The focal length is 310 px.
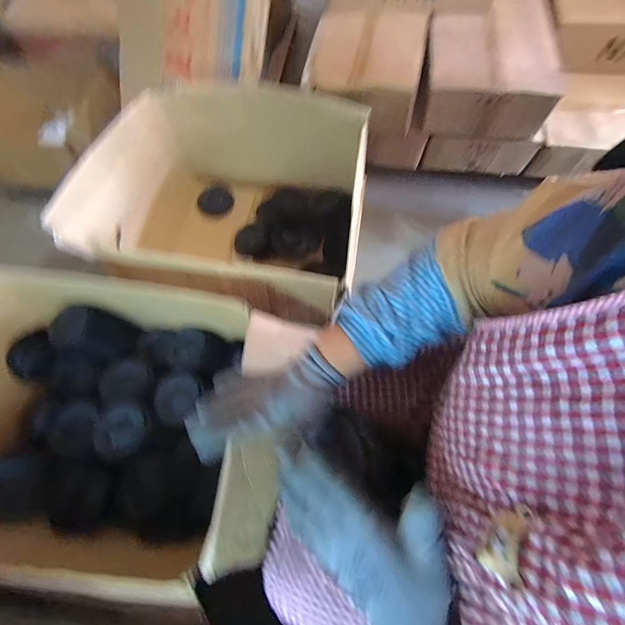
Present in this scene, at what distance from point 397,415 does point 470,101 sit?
1.249 m

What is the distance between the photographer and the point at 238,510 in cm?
51.9

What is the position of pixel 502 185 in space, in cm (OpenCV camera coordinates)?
(88.8, -59.1, 146.5)

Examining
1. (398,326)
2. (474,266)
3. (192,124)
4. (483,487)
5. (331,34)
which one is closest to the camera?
(483,487)

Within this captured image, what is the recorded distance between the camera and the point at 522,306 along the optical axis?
261 mm

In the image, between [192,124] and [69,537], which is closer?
[69,537]

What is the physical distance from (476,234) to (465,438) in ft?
0.638

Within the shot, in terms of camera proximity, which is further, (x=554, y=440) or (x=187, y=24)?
(x=187, y=24)

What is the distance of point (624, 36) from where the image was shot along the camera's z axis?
1.294 m

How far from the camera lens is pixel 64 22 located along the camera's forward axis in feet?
4.674

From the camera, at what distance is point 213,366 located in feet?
2.472

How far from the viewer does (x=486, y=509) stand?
0.233 m

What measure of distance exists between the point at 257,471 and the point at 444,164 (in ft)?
4.739

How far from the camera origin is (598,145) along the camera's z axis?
1.263 m

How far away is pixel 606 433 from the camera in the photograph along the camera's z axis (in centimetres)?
17.7

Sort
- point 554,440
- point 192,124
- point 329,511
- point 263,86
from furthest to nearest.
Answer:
point 192,124, point 263,86, point 329,511, point 554,440

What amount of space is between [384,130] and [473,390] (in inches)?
50.86

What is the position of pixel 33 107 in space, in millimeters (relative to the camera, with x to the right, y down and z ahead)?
(-1426, -1047, 1605)

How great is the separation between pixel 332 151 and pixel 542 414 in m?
0.898

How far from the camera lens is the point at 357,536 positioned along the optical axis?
0.810 ft

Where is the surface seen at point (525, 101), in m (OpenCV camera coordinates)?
(0.761, -0.753, 1.120)

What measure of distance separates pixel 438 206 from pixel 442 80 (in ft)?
1.714

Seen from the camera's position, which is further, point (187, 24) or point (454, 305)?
point (187, 24)
